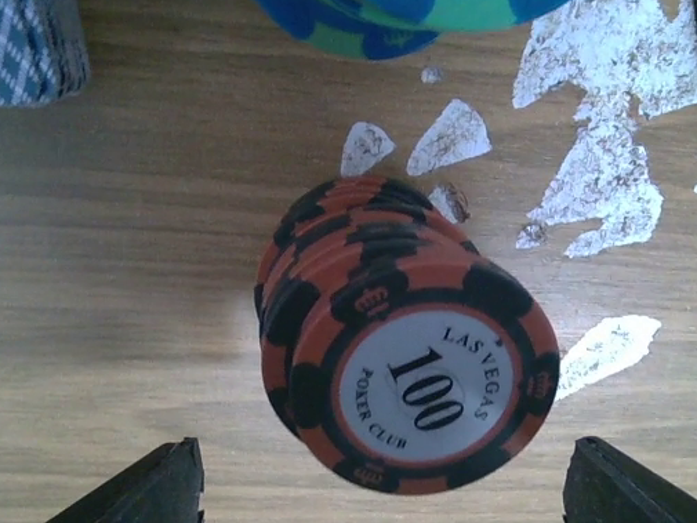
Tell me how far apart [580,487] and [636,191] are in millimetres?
63

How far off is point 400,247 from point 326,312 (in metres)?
0.014

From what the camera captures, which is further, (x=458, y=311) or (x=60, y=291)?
(x=60, y=291)

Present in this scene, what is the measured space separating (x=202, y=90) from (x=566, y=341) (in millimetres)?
94

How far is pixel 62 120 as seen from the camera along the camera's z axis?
0.333 ft

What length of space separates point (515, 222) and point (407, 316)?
0.174 feet

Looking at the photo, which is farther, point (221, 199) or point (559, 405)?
point (559, 405)

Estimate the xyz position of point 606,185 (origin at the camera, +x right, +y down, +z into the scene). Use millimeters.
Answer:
(54, -16, 111)

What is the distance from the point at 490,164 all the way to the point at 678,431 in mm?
89

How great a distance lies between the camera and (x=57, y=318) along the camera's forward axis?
4.50 inches

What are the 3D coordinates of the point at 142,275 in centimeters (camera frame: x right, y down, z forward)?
(-4.2, 0.3, 11.2)

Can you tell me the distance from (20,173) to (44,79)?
0.035m

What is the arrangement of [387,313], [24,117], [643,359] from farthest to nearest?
[643,359] → [24,117] → [387,313]

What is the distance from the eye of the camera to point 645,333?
12.3cm

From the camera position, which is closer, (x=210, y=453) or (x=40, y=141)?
(x=40, y=141)

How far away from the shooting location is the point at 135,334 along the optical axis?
11.7cm

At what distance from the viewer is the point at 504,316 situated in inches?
2.78

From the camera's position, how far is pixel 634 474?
0.073 metres

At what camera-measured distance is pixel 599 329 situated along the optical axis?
0.400 feet

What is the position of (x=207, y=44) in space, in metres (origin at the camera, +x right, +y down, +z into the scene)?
(-0.025, -0.038, 0.098)

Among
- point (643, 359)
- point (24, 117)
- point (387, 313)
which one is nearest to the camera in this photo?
point (387, 313)

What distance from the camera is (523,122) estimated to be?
105 millimetres

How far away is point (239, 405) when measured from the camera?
12.4cm
